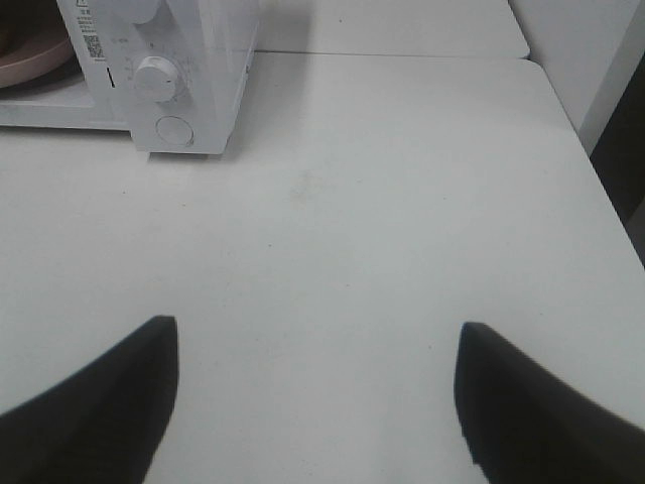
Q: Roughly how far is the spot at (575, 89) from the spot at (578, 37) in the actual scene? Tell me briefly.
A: Straight-line distance, the spot at (575, 89) to the spot at (578, 37): 5.8 cm.
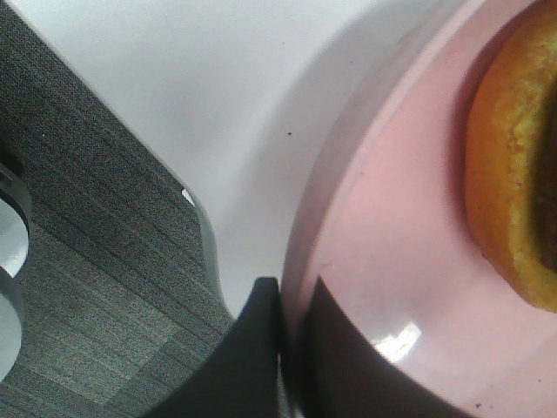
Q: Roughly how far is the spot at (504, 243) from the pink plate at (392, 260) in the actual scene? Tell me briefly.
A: Straight-line distance, the spot at (504, 243) to the pink plate at (392, 260): 3.1 cm.
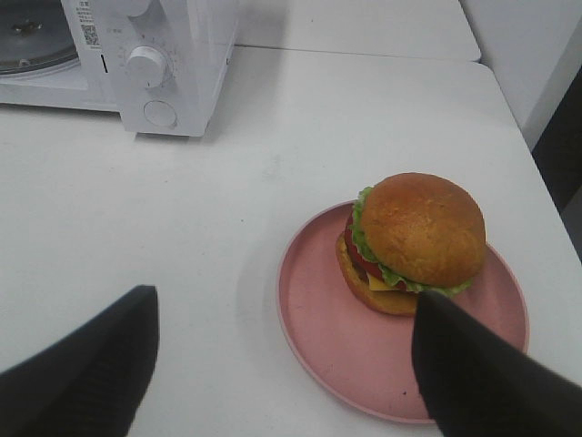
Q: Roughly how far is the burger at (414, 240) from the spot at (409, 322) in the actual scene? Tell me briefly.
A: Straight-line distance, the burger at (414, 240) to the spot at (409, 322): 8.5 cm.
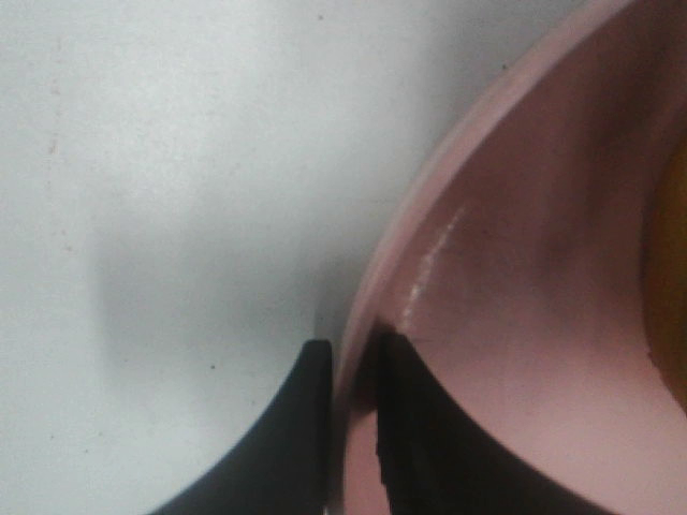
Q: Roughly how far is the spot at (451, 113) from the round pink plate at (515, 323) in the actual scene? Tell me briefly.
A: Straight-line distance, the spot at (451, 113) to the round pink plate at (515, 323): 5.2 cm.
